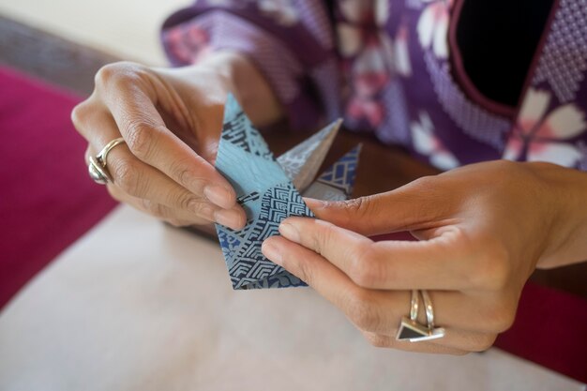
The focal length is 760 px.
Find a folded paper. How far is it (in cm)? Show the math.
Location: (268, 194)
Opposite edges: (249, 288), (259, 132)
Apparent size = √((259 − 249)² + (288 − 132)²) = 156 px
Real size ≈ 7.1 cm
Distance = focal length × real size ÷ apparent size = 760 × 7.1 ÷ 156 = 34.6 cm
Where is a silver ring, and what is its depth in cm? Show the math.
Location: (416, 327)
Opposite edges: (416, 341), (423, 290)
Apparent size = √((423 − 416)² + (341 − 290)²) = 51 px
Real size ≈ 2.3 cm
Distance = focal length × real size ÷ apparent size = 760 × 2.3 ÷ 51 = 34.3 cm
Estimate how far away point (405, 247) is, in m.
0.330
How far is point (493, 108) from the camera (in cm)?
49.1
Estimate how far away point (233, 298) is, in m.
0.432
